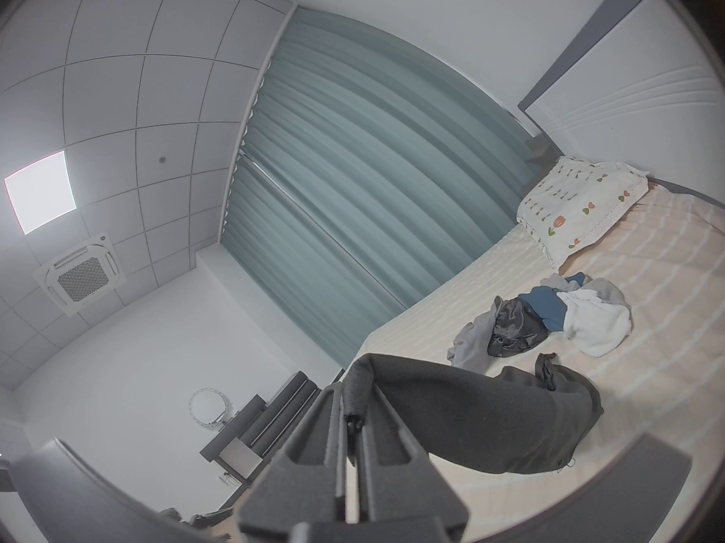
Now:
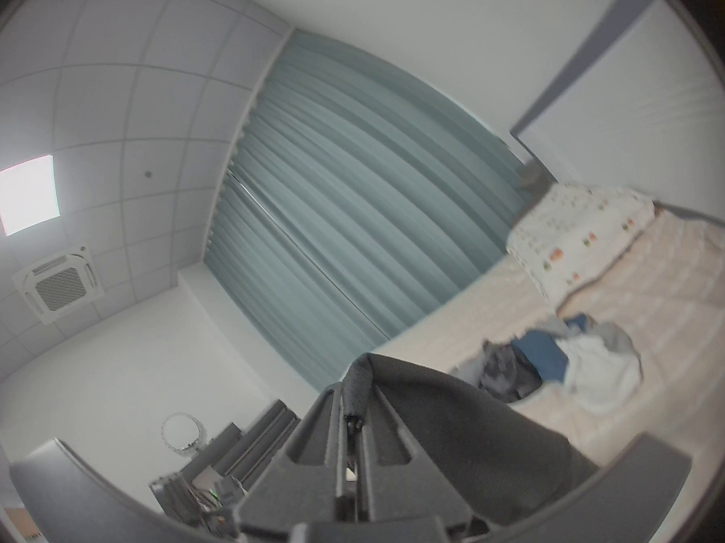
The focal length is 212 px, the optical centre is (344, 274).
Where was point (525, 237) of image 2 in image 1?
[533, 207]
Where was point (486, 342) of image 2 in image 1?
[497, 297]
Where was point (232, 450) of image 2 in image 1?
[257, 422]
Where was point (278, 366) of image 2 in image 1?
[298, 339]
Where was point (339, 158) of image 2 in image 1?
[352, 133]
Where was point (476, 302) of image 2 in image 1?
[488, 268]
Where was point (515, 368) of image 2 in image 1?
[522, 317]
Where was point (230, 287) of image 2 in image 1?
[248, 265]
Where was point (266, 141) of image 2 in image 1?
[277, 119]
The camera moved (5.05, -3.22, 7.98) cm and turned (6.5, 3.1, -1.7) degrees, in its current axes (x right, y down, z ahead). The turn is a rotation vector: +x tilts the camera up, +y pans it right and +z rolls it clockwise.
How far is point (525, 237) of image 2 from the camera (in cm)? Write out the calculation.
In image 1: (533, 207)
Lens distortion: too large to triangulate
Estimated depth ~ 71.4 cm
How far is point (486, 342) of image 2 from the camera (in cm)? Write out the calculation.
In image 1: (497, 297)
Lens distortion: too large to triangulate
Estimated depth ~ 48.3 cm
